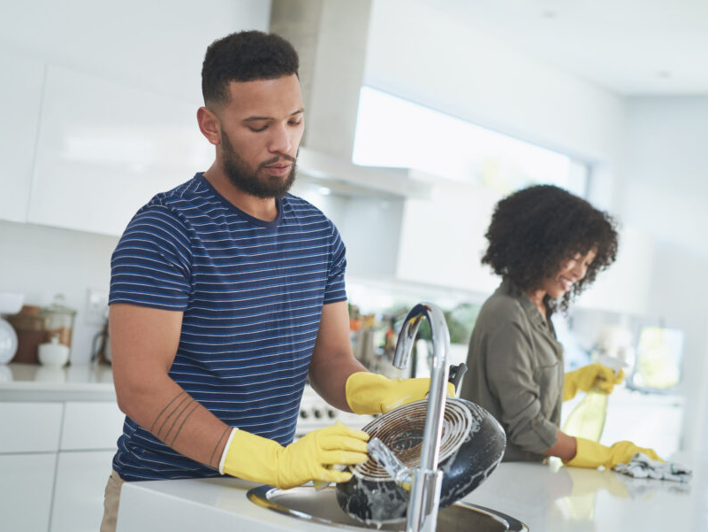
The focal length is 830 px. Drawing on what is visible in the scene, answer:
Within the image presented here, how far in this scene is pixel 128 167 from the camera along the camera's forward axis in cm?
294

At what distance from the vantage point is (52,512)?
252 cm

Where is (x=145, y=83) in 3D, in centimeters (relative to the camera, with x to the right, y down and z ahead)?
(-82, -71, 325)

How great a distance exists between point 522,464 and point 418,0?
3154 millimetres

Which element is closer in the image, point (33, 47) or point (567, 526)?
point (567, 526)

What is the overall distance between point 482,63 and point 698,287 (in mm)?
2323

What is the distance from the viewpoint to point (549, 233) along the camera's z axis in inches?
83.1

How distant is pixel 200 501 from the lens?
1080 mm

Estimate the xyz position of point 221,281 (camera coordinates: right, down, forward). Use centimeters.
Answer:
(-21, 2, 130)

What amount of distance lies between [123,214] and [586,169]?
4.21 m

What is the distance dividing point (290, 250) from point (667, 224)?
519cm

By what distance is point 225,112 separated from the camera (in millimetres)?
1356

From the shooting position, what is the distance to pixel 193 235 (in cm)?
129

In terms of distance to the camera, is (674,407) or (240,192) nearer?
(240,192)

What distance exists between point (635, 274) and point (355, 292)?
2373mm

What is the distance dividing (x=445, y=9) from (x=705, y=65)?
181 cm

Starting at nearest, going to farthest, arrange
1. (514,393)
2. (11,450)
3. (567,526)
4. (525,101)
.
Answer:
(567,526) → (514,393) → (11,450) → (525,101)

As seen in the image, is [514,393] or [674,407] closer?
[514,393]

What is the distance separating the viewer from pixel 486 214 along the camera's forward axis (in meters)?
4.54

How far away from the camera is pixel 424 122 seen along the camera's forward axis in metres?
4.85

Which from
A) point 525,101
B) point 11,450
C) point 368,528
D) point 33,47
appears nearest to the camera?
point 368,528

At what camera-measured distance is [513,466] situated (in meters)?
1.85

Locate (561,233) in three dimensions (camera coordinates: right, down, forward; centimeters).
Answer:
(52, -8, 211)
